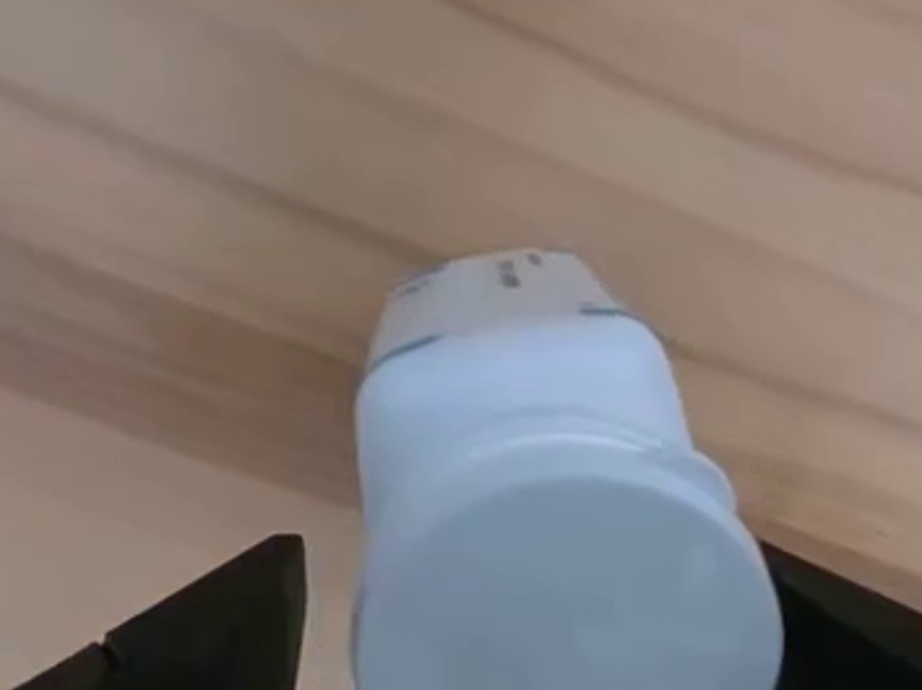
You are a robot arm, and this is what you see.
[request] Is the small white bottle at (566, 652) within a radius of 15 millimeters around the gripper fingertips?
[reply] no
